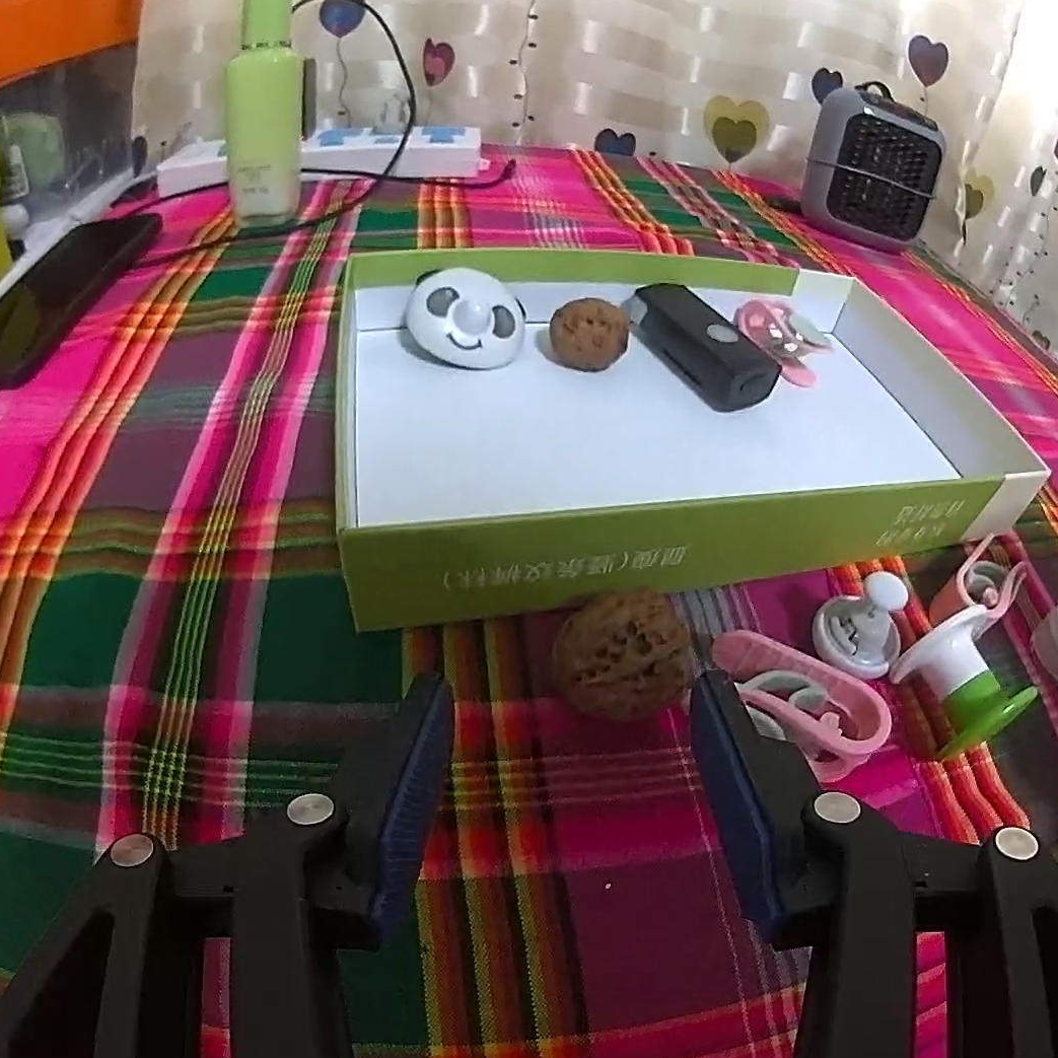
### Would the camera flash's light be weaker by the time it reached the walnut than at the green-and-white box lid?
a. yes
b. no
a. yes

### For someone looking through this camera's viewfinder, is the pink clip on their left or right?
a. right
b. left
a. right

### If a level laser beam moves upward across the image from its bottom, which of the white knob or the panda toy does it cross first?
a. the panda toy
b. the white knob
b. the white knob

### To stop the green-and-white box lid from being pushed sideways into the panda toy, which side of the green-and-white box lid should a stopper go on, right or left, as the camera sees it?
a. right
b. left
b. left

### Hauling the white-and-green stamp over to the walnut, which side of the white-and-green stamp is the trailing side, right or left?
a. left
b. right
b. right

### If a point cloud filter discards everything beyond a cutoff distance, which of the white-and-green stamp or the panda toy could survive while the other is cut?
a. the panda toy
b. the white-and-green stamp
b. the white-and-green stamp

